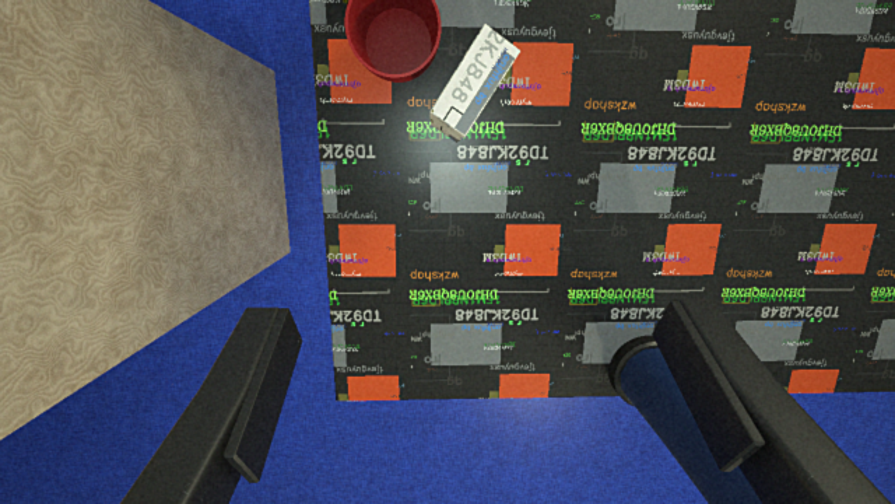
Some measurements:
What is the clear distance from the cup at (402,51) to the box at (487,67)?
1 in
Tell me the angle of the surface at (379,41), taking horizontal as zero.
0°
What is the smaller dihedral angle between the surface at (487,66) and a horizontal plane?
0°
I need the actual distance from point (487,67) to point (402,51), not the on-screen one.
5 in
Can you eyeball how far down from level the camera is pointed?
77°
